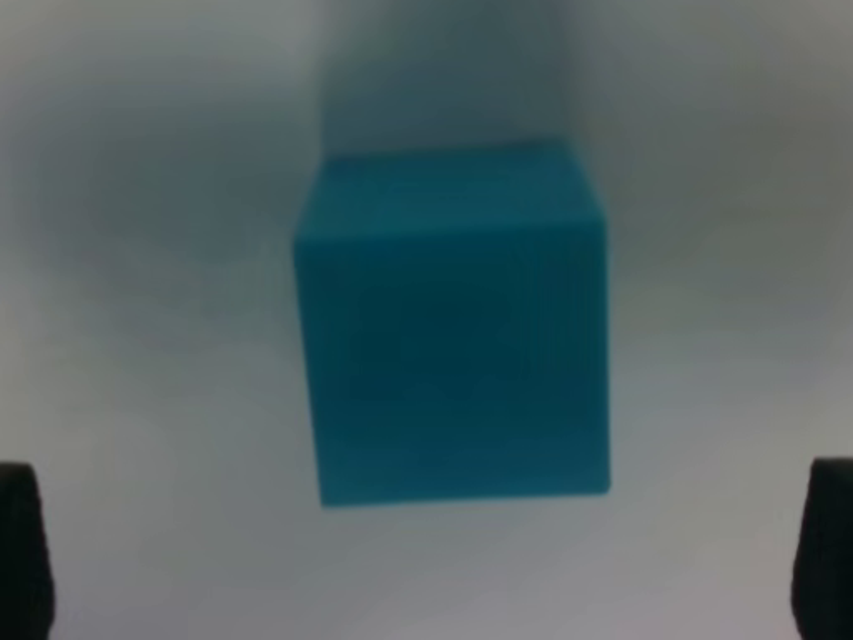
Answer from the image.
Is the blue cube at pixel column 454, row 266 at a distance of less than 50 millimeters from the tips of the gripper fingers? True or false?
true

